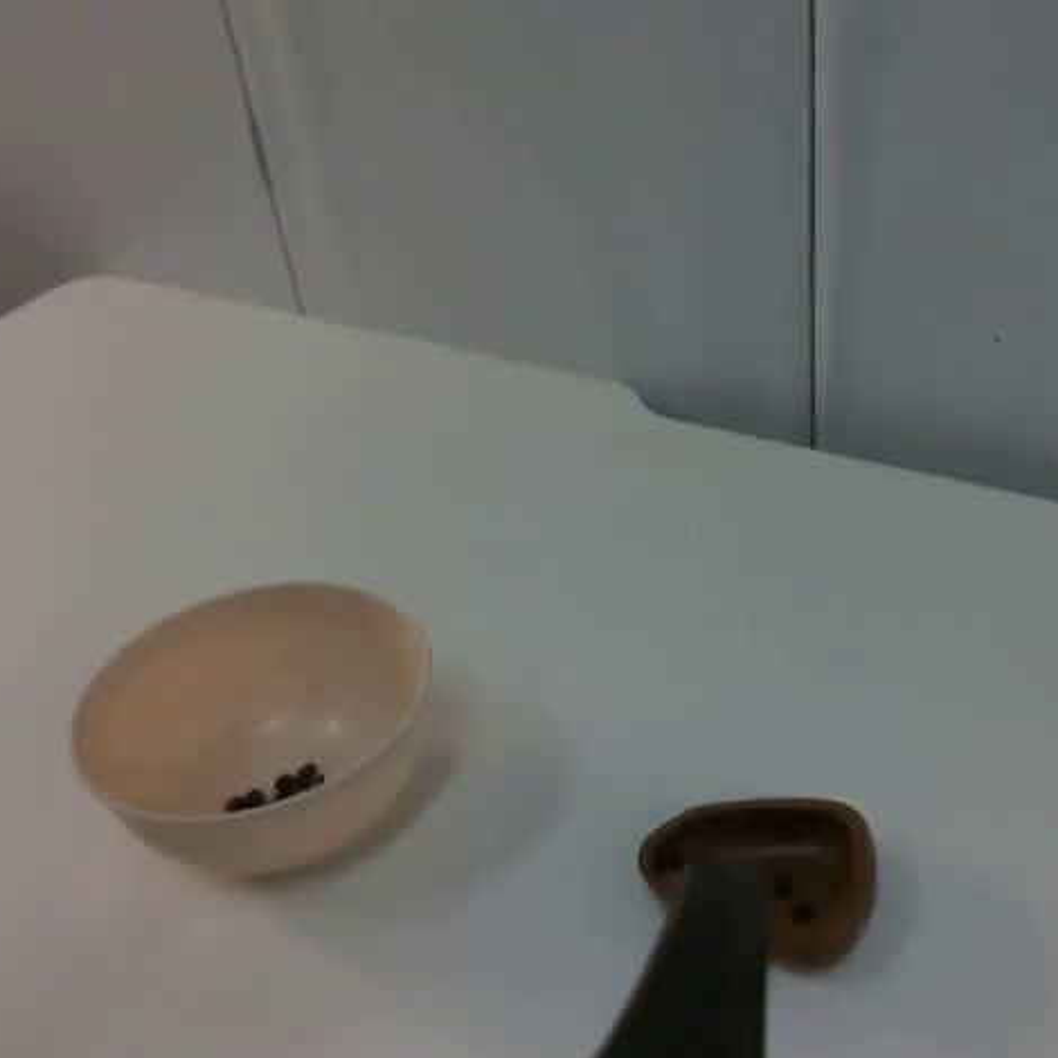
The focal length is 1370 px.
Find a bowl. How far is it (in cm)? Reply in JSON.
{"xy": [266, 680], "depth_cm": 63.6}
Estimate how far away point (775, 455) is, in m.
0.81
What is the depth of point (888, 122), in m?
0.70
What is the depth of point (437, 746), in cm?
63.2
